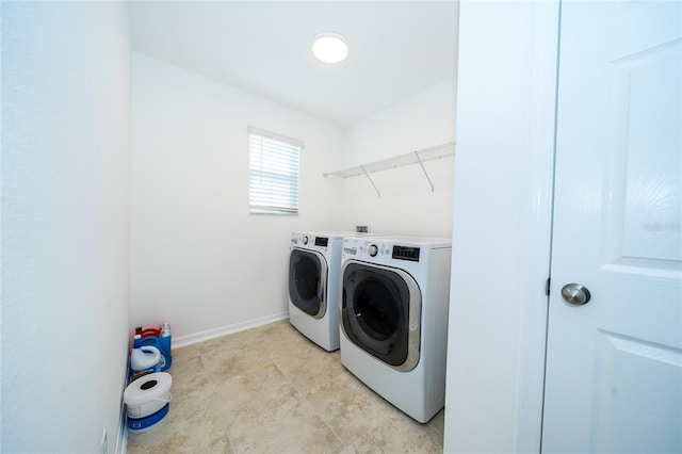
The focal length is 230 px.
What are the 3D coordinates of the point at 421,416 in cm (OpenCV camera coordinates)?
(45, 105, 127)

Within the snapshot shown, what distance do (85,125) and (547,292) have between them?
156cm

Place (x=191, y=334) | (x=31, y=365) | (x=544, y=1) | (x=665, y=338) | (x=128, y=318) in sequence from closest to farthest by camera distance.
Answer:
(x=31, y=365) < (x=665, y=338) < (x=544, y=1) < (x=128, y=318) < (x=191, y=334)

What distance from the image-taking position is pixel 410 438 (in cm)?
123

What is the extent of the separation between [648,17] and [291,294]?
255 cm

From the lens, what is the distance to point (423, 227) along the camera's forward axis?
2.25 m

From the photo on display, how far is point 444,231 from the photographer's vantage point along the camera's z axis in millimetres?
2098

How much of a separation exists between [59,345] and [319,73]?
2.24m

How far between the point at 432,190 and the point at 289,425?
2086 mm

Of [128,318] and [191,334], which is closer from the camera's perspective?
[128,318]

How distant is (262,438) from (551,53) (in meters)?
2.08

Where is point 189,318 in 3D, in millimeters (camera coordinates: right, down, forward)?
(-1361, 817, 2057)

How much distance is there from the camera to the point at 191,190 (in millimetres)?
2055

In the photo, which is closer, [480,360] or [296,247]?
[480,360]

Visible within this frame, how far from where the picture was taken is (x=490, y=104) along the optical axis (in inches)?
34.9

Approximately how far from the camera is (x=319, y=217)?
290cm

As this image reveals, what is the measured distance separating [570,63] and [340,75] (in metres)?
1.68

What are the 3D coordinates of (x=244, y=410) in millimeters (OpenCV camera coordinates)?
(-578, 1101, 1374)

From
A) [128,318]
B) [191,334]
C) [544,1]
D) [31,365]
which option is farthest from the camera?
[191,334]

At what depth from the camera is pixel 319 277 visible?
2.00 metres

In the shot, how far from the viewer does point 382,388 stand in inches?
57.4

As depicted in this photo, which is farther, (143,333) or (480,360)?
(143,333)

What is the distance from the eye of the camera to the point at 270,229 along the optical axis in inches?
99.0
